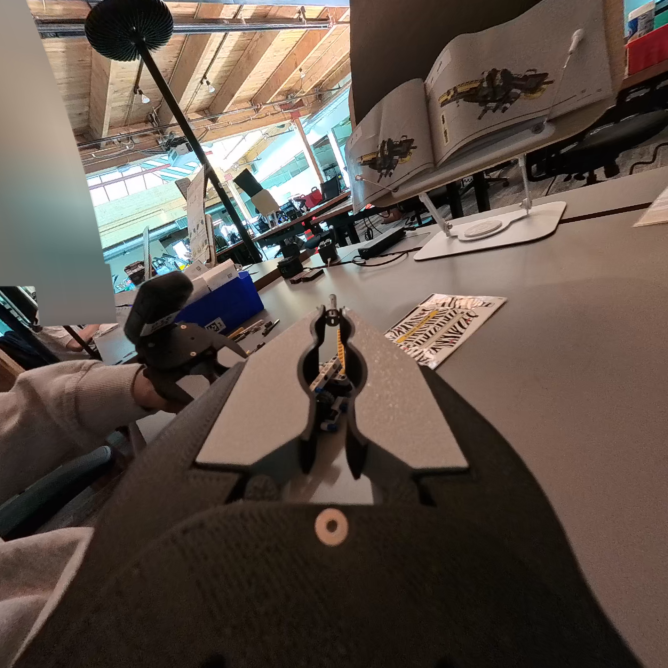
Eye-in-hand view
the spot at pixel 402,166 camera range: 43.1 centimetres
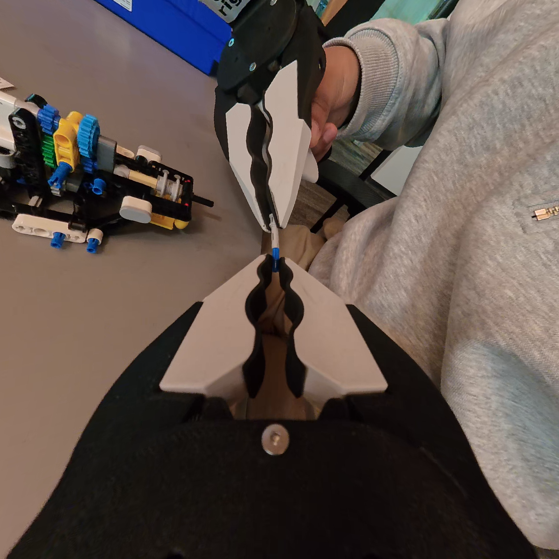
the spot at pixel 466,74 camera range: 20.0 centimetres
